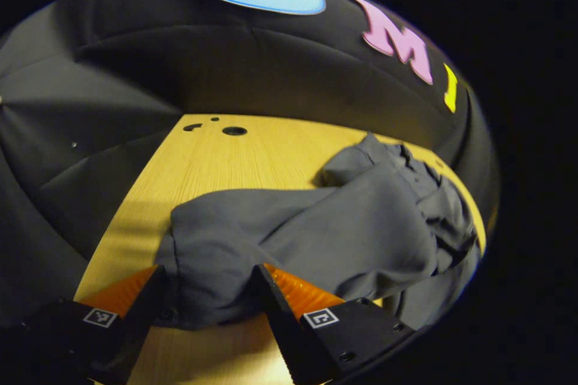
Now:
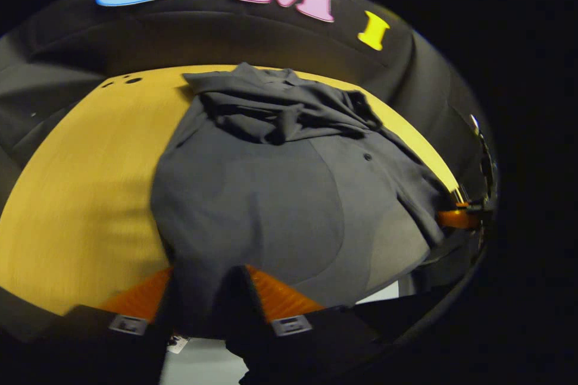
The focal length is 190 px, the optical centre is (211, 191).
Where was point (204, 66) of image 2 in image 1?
[313, 124]
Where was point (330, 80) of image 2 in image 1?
[413, 151]
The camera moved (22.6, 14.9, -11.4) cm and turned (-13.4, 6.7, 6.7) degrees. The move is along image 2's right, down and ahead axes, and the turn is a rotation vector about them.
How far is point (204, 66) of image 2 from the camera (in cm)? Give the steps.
Same point in image 1: (313, 124)
Lens distortion: too large to triangulate
Depth by eye ≈ 51.8 cm
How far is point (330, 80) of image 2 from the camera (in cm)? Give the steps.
Same point in image 1: (413, 151)
Lens distortion: too large to triangulate
Depth by eye ≈ 52.7 cm
